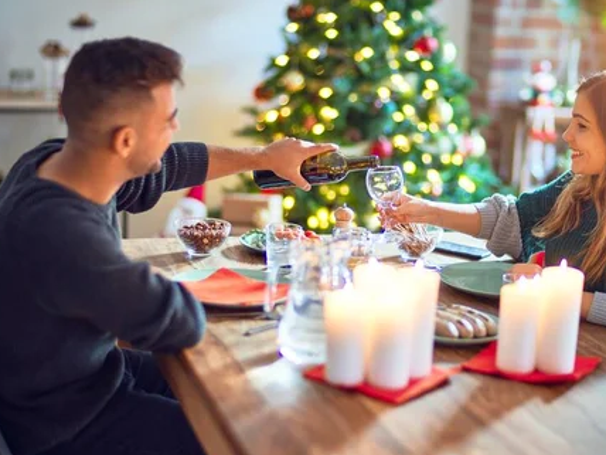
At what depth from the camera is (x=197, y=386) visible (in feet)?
5.43

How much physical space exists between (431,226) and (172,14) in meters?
2.90

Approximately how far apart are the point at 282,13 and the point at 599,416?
3824mm

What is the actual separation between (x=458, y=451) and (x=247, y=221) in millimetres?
2480

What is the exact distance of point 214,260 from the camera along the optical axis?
234 cm

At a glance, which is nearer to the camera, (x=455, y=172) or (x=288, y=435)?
(x=288, y=435)

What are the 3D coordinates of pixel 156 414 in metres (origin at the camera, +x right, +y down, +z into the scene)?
(-0.25, 0.32, 1.87)

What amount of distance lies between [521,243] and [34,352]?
1.17 m

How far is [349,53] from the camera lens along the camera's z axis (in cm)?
433

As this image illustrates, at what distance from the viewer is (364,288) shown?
165cm

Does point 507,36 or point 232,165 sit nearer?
point 232,165

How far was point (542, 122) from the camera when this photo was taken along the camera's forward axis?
4.85m

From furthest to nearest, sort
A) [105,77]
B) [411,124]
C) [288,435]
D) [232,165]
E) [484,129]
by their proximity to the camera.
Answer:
[484,129] > [411,124] > [232,165] > [105,77] > [288,435]

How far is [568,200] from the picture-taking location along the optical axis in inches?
91.0

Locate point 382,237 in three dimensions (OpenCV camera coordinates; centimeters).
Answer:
(19, 2, 251)

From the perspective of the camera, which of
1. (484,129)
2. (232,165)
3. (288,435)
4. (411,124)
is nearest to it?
(288,435)

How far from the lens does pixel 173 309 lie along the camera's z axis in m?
1.70

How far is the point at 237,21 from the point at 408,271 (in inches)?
141

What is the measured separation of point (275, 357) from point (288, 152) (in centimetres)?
80

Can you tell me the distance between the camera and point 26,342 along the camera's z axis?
176 centimetres

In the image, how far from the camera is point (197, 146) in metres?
2.46

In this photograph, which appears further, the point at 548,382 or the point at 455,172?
the point at 455,172

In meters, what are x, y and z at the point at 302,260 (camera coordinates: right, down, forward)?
(0.00, 0.05, 1.70)
